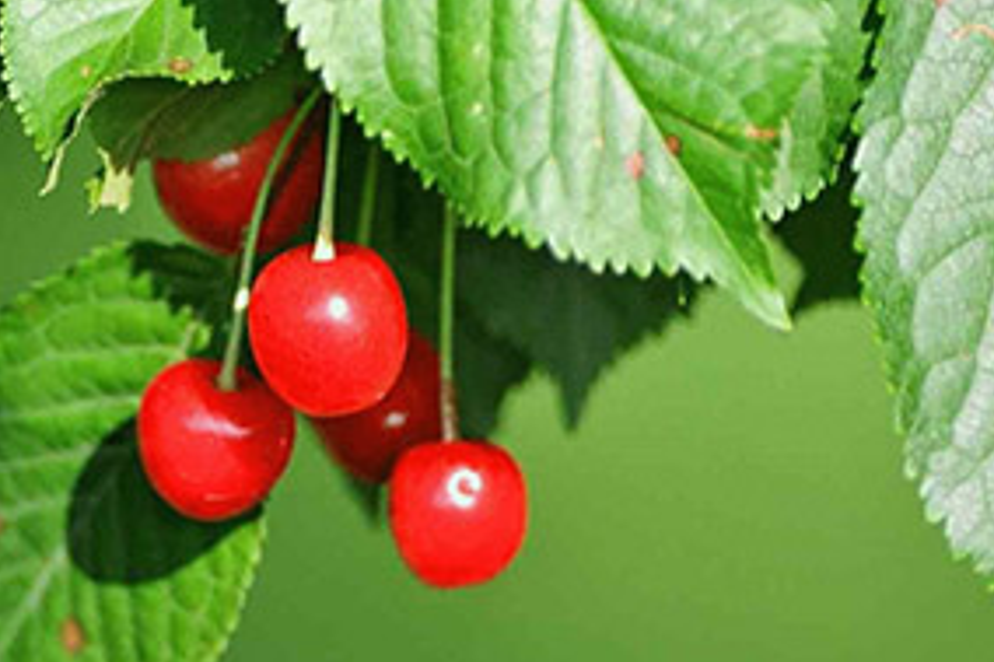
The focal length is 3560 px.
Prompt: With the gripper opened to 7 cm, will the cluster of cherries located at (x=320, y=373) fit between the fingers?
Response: yes

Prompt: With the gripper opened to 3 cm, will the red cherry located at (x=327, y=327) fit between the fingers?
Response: yes

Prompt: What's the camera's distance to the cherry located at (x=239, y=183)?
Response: 44.3 cm

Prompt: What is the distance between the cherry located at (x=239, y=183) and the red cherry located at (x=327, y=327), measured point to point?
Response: 3.9 cm

